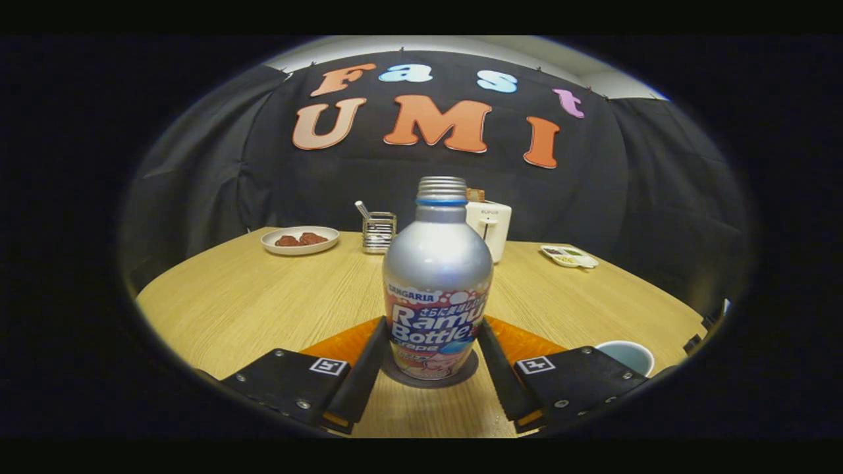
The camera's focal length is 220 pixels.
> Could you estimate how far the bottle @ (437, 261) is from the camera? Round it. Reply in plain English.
The distance from the camera to the bottle @ (437, 261) is 10 centimeters.
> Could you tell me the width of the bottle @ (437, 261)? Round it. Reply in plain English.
The bottle @ (437, 261) is approximately 6 centimeters in width.
